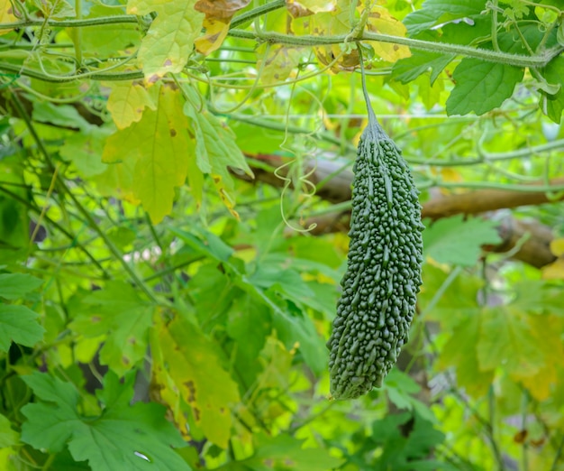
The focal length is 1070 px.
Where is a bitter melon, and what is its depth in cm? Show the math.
Position in the image: (376, 265)
Endpoints: (359, 395), (362, 76)
Size in the image = √((362 - 359)² + (395 - 76)²) = 319 px
Physical size ≈ 21.4 cm
Depth = focal length × physical size / size in the image = 1070 × 21.4 / 319 = 71.8 cm
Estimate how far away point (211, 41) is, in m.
0.77
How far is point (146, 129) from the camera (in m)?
1.00
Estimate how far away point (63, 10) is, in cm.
87.4
